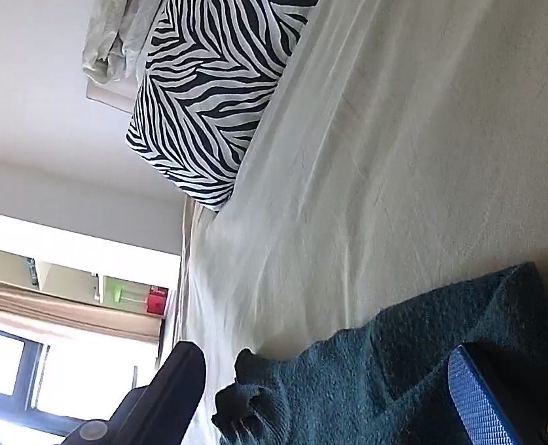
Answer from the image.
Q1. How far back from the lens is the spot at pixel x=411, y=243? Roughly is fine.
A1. It's 6 in away.

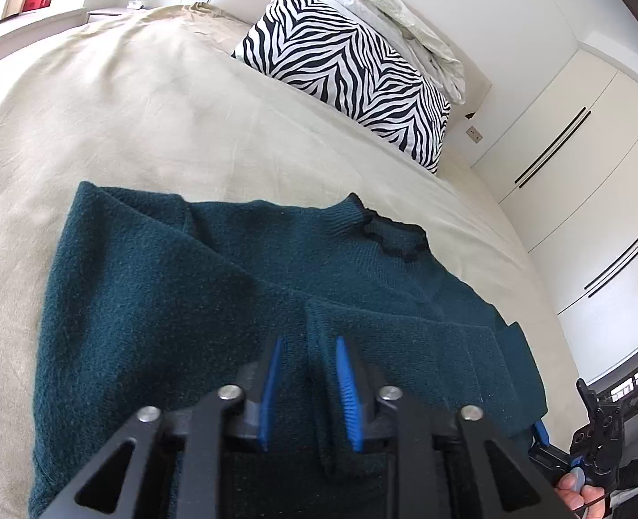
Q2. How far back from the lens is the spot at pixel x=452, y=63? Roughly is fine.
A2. It's 25 in away.

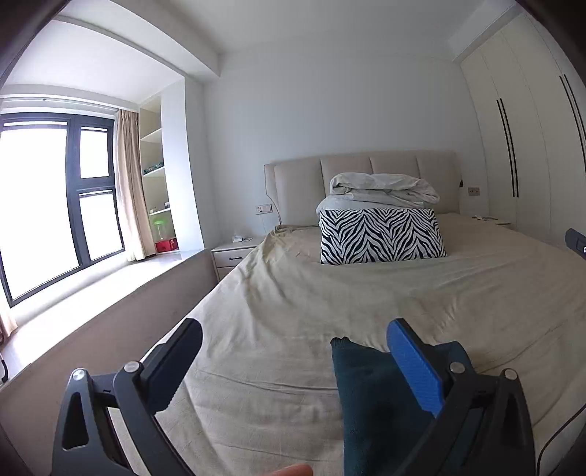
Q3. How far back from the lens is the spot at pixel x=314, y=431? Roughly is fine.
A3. It's 9 in away.

